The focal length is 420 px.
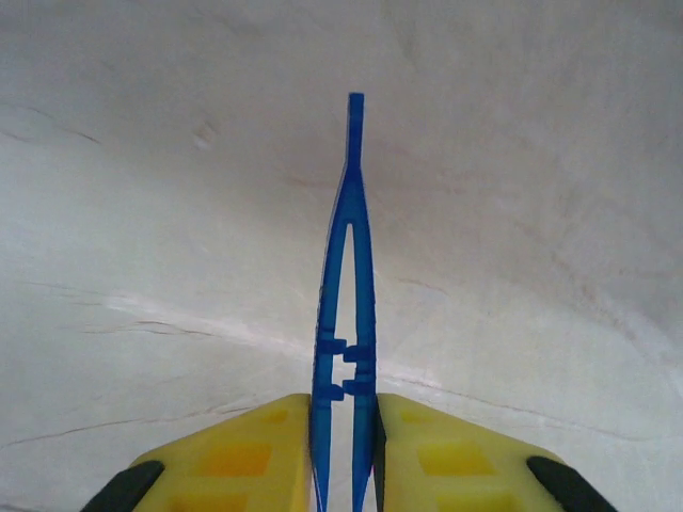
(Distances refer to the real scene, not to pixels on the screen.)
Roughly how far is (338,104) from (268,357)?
0.307 feet

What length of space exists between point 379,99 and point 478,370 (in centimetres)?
10.4

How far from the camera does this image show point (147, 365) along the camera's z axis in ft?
0.516

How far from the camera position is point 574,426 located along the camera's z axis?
162mm

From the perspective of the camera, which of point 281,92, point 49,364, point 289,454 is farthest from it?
point 49,364

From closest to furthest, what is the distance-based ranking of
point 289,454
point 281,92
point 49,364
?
point 289,454, point 281,92, point 49,364

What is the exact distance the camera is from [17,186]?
14.4 centimetres

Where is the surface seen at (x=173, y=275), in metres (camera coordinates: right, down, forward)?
(-0.059, 0.007, 0.150)

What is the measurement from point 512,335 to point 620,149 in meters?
0.074

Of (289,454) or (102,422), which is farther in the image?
(102,422)

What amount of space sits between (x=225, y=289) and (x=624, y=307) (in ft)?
0.478

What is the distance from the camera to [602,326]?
0.154m

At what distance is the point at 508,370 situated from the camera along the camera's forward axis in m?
0.157

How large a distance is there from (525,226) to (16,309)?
187 mm

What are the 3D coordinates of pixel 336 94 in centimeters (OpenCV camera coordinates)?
(0.0, -5.3, 13.7)

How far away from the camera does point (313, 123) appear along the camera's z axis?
0.457 feet

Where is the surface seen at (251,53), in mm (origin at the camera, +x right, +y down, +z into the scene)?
(-27, -66, 135)

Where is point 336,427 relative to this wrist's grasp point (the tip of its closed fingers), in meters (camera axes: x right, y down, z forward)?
(-0.001, 0.031, 0.069)

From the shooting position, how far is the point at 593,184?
0.143 metres

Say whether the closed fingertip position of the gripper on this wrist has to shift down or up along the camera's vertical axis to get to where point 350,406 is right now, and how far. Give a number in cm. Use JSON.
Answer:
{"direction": "down", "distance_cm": 2.2}

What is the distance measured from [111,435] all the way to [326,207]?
0.123 meters

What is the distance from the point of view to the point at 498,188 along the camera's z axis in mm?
143

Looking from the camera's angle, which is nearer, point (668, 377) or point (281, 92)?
point (281, 92)

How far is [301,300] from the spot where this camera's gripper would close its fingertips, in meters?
0.064

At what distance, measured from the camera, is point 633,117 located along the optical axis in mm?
138

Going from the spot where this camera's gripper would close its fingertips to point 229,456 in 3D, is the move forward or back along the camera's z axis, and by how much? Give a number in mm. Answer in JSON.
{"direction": "back", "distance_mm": 23}

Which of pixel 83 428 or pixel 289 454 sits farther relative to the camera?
pixel 83 428
